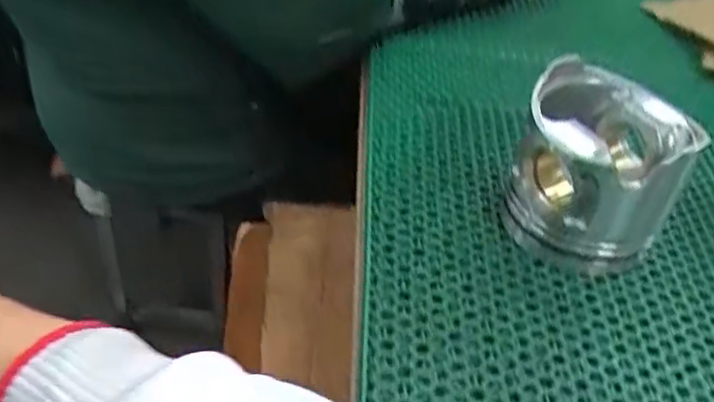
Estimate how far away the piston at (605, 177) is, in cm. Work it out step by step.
Edge pixels: (639, 84), (541, 257)
True size ≈ 13.8 cm
Size in the image = sqrt((639 - 541)^2 + (257 - 84)^2) = 199 px
Focal length ≈ 650 px
Depth = focal length * true size / size in the image = 650 * 13.8 / 199 = 45.1 cm
